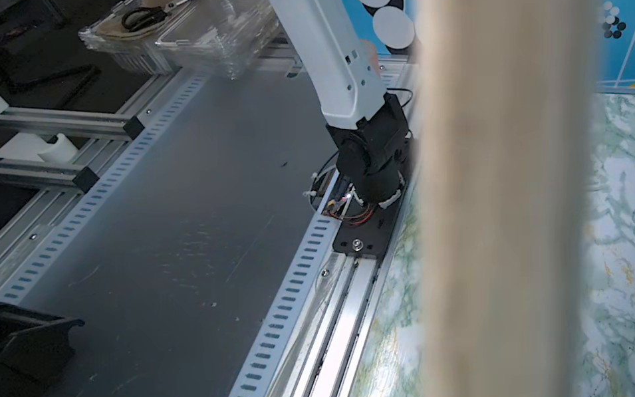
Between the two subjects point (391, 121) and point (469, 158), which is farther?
point (391, 121)

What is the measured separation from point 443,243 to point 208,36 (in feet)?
2.99

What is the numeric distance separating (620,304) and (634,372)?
7.0 cm

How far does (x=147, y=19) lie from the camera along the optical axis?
3.124 feet

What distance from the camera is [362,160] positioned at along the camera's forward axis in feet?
1.75

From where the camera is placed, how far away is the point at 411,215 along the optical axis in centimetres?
57.7

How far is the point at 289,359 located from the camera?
1.690ft

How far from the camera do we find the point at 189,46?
87.6 cm

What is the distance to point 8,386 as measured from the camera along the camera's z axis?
565 mm

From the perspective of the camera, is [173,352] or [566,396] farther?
[173,352]

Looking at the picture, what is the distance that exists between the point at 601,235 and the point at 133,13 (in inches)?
36.13

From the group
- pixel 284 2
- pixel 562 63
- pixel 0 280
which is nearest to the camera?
pixel 562 63

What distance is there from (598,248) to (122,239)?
24.44 inches

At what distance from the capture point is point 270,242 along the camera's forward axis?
62.6 cm

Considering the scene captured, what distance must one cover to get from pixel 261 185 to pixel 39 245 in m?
0.29

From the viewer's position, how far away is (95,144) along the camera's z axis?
86.0 centimetres

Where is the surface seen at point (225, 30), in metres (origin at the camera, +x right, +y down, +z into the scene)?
(-0.148, -0.281, 0.881)

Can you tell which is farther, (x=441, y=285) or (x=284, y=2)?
(x=284, y=2)

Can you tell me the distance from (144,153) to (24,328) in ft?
0.93

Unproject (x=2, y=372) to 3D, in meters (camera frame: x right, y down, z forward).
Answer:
(-0.289, 0.159, 0.561)

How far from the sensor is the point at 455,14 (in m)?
0.04

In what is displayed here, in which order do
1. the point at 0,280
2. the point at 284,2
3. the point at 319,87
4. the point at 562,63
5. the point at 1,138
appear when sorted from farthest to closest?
the point at 1,138, the point at 0,280, the point at 319,87, the point at 284,2, the point at 562,63

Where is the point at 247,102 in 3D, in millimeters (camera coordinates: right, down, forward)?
(-105, -154, 832)
